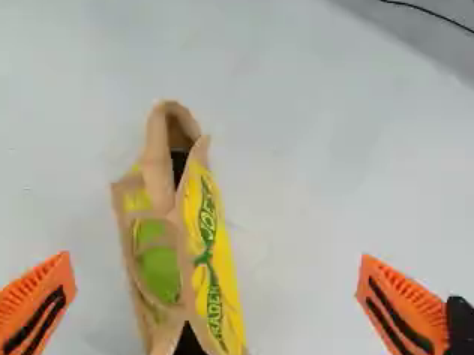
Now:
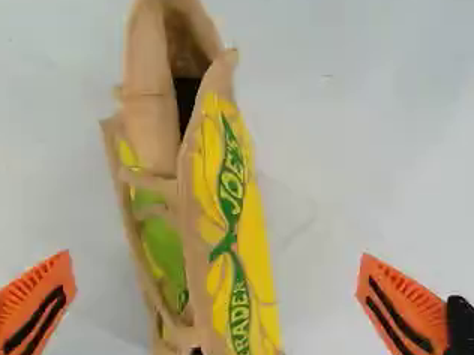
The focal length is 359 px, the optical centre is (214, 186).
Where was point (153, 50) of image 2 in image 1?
[160, 136]
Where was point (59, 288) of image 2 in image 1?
on the gripper
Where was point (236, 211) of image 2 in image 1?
[211, 238]
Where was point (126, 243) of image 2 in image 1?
[125, 277]
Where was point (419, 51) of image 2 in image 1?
[335, 135]
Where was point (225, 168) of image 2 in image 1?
[203, 209]
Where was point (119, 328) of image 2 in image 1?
[116, 351]
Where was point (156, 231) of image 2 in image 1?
[153, 262]
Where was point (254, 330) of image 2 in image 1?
[225, 325]
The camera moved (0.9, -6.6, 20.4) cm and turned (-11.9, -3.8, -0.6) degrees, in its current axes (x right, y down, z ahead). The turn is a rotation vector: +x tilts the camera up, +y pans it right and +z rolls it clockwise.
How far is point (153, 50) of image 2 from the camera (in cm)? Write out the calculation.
Same point in image 1: (160, 136)
Lens distortion: small
Corrected for the turn = (160, 136) rotated by (11.9, 3.8, 0.6) degrees = (183, 57)
Shift in x = 183 - 153 = 30 px
Pixels from centre = 183 - 214 = -31 px
Depth = (focal length * move right - pixels from centre * move ahead) / shift = (359 * 0.9 - (-31) * 20.4) / 30 = (323.1 - (-632.4)) / 30 = 955.5 / 30 = 31.9 cm
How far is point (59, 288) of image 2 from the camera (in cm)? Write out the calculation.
Same point in image 1: it moves with the camera, so can't triangulate
Estimated depth ~ 16.6 cm
